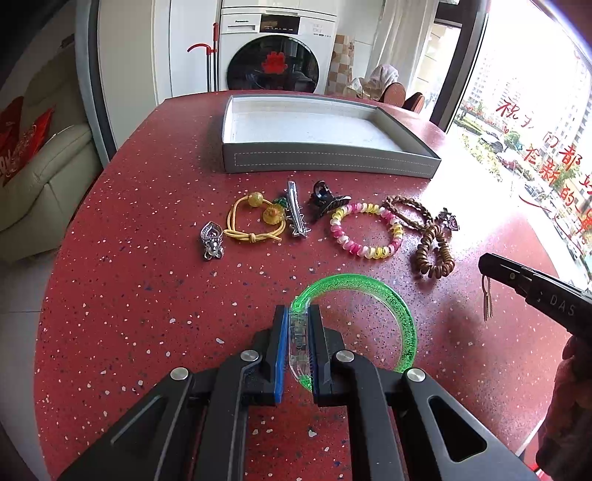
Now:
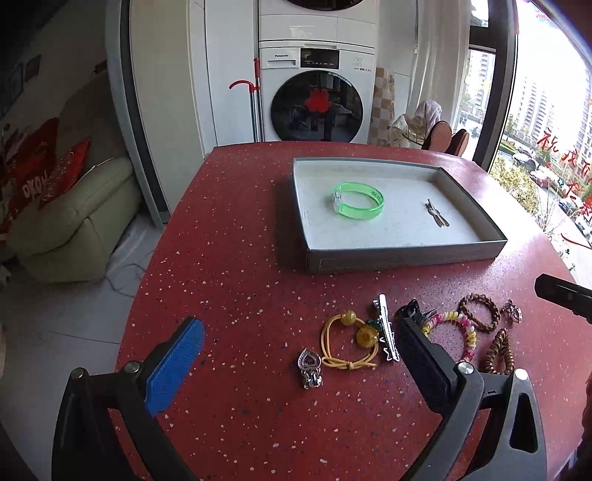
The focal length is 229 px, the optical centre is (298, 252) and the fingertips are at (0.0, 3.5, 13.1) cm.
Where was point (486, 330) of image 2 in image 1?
[416, 229]
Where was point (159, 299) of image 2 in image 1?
[97, 208]
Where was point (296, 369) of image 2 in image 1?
[200, 242]
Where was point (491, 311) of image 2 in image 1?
[423, 217]
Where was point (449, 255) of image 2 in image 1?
[370, 161]
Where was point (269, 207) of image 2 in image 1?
[203, 133]
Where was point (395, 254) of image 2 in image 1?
[309, 150]
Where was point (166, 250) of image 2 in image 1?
[109, 173]
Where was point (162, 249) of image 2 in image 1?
[107, 173]
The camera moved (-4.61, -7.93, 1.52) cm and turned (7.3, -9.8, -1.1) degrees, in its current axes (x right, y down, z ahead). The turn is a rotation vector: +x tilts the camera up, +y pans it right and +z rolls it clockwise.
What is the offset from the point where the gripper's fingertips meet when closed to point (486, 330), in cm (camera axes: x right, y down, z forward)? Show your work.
In image 1: (416, 229)
Lens distortion: too large to triangulate
Depth ≈ 17.2 cm
Right of the camera ≈ 20.1 cm
Down from the camera ≈ 8.3 cm
Offset = (right, down, depth) - fingertips = (20.1, 8.3, 17.2) - (0.0, 3.5, 13.1) = (20.1, 4.8, 4.1) cm
Would the fingertips close on that exact spot? no
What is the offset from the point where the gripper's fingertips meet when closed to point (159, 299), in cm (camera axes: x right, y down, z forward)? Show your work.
In image 1: (97, 208)
Lens distortion: too large to triangulate
Depth ≈ 21.0 cm
Right of the camera ≈ -15.0 cm
Down from the camera ≈ 5.1 cm
Offset = (right, down, depth) - fingertips = (-15.0, 5.1, 21.0) - (0.0, 3.5, 13.1) = (-15.0, 1.6, 7.9) cm
Would the fingertips close on that exact spot? no
